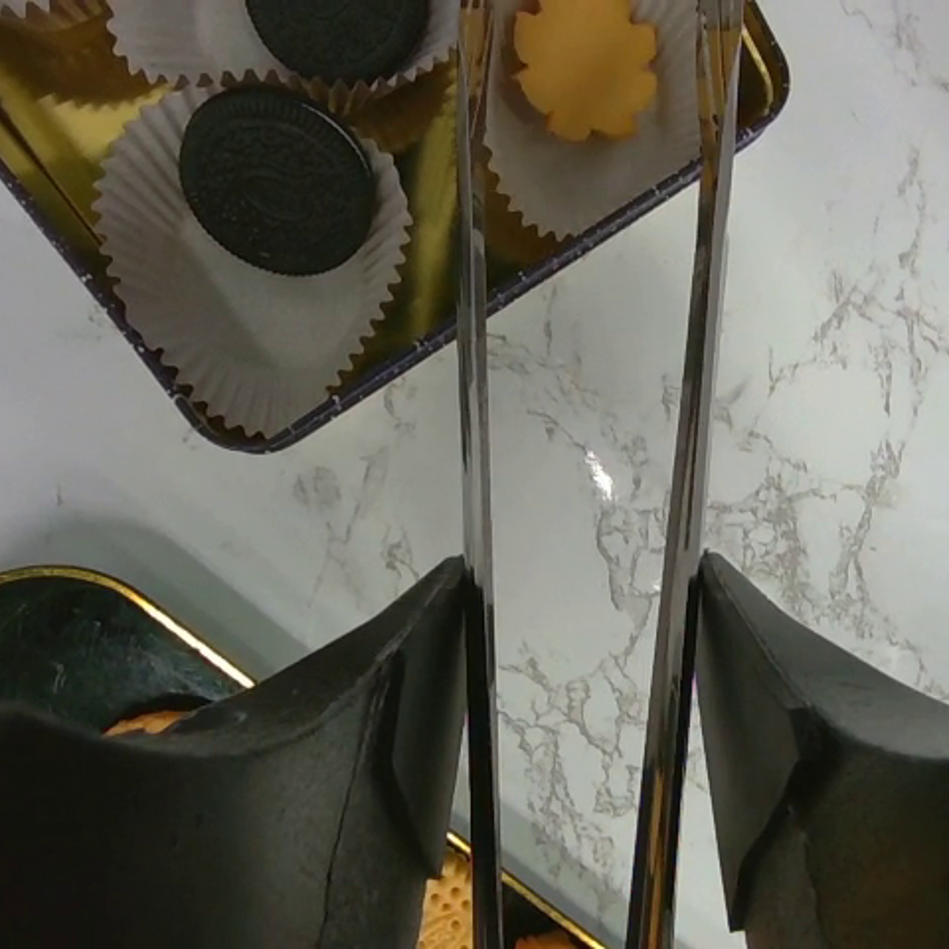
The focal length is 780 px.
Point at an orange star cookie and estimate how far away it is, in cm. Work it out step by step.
Position in the image: (584, 66)
Edge pixels: (517, 71), (655, 71)
Size in the image = 655 - 517 = 138 px
True size ~ 3.9 cm
Distance = focal length * true size / size in the image = 780 * 3.9 / 138 = 22.0 cm
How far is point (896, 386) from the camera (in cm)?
27.5
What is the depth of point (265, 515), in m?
0.225
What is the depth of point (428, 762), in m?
0.103
